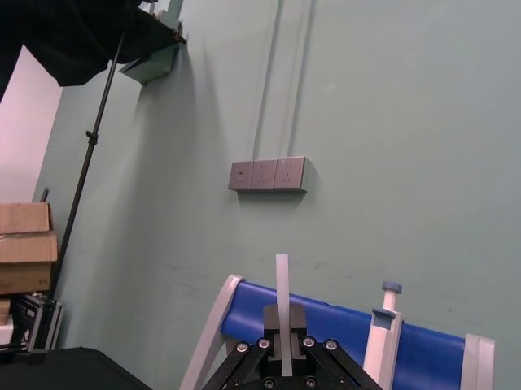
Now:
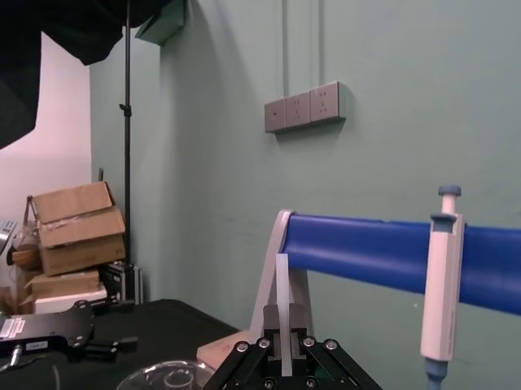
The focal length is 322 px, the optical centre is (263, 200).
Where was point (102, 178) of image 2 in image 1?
[45, 198]
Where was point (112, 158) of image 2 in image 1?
[63, 180]
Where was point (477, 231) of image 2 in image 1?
[412, 329]
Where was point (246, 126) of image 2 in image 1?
[210, 178]
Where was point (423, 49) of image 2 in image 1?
[382, 146]
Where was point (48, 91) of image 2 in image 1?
[11, 99]
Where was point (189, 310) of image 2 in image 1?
[108, 365]
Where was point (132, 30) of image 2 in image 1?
[118, 65]
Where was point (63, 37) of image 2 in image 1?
[44, 56]
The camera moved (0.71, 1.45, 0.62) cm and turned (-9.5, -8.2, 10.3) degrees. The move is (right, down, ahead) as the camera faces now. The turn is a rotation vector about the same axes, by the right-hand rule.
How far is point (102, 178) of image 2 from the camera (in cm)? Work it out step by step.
Same point in image 1: (45, 198)
Lens distortion: small
Corrected for the turn = (45, 198) rotated by (9.5, 8.2, -10.3) degrees = (104, 179)
Shift in x = 104 - 102 = 2 px, too small to triangulate
Estimated depth ≈ 233.1 cm
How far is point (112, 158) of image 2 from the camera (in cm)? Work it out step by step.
Same point in image 1: (63, 180)
Lens distortion: small
Corrected for the turn = (63, 180) rotated by (9.5, 8.2, -10.3) degrees = (115, 159)
Shift in x = 115 - 112 = 3 px, too small to triangulate
Estimated depth ≈ 216.0 cm
